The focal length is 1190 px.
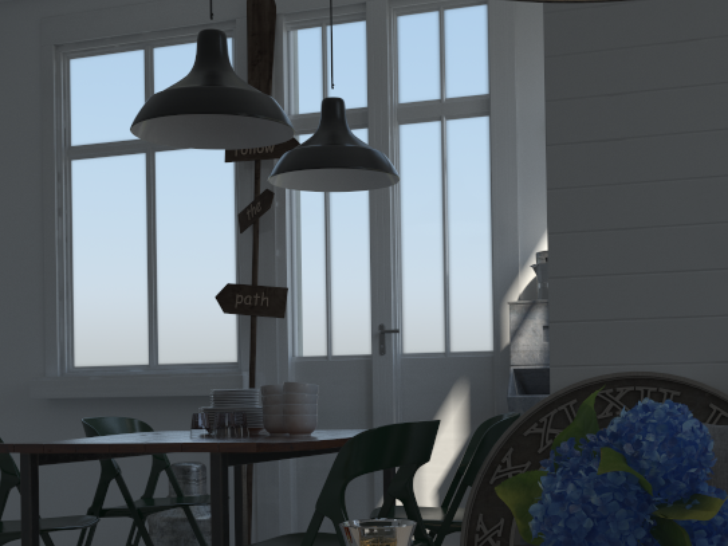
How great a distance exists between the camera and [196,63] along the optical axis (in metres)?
4.83

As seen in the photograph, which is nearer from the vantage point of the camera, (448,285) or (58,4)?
(448,285)

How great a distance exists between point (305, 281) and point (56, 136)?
1955 mm

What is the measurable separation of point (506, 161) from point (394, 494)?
2.82 metres

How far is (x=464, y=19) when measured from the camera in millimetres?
6755

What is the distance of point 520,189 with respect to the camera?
21.2ft

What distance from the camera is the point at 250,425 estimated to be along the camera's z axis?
4.88 m

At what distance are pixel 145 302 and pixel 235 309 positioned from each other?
830mm

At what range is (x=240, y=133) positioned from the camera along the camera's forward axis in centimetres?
514

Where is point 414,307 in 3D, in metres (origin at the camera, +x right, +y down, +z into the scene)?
(0.29, 0.20, 6.72)

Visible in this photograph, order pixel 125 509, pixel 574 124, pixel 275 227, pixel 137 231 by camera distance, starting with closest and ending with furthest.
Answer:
pixel 574 124, pixel 125 509, pixel 275 227, pixel 137 231

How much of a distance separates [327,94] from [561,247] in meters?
3.33

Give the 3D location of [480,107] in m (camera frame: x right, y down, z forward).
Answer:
(0.65, -0.91, 6.65)

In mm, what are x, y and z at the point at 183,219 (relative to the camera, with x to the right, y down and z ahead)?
(-1098, -320, 7350)

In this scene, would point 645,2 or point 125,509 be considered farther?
point 125,509

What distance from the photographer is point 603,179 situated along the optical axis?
155 inches

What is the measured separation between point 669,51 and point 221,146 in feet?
6.73

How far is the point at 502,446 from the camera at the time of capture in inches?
154

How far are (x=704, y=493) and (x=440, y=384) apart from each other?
17.9 ft

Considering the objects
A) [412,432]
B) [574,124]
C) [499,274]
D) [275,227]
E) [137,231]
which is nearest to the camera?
[412,432]

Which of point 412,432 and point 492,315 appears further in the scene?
point 492,315

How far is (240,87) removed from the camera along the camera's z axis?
4.67 m

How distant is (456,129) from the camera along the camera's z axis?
6718mm
